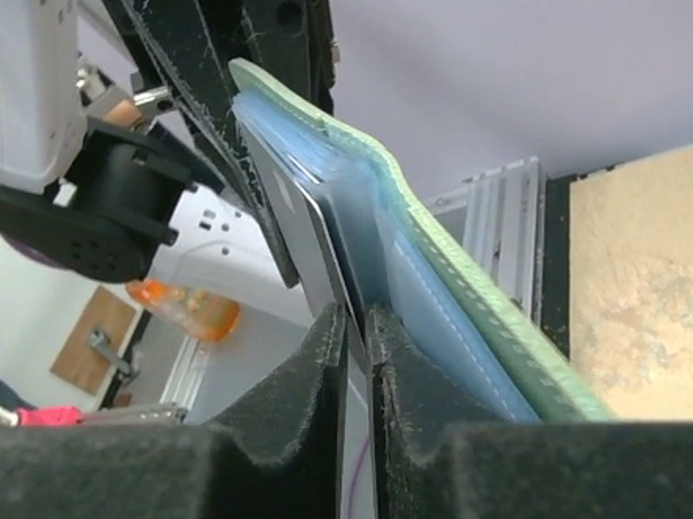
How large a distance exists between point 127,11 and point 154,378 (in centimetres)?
262.6

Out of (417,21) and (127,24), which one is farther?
(417,21)

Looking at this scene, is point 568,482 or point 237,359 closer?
point 568,482

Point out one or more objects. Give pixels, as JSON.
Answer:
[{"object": "silver card", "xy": [304, 242]}]

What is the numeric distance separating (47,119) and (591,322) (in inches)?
18.31

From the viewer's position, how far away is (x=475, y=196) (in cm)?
74.9

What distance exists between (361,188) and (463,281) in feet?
0.106

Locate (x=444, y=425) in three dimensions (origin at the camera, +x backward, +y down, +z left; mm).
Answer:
(-76, 20, -12)

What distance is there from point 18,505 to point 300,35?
0.562 feet

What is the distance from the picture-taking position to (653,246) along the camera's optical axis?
55.9 cm

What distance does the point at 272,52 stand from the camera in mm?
185

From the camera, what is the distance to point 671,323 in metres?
0.506

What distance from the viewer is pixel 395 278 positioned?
128 mm

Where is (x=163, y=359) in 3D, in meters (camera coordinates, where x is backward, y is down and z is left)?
(-2.665, 0.430, 0.783)

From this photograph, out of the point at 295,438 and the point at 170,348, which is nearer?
the point at 295,438

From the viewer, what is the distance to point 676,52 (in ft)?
1.841

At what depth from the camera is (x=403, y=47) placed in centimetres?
63.5

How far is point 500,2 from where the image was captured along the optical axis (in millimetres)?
569
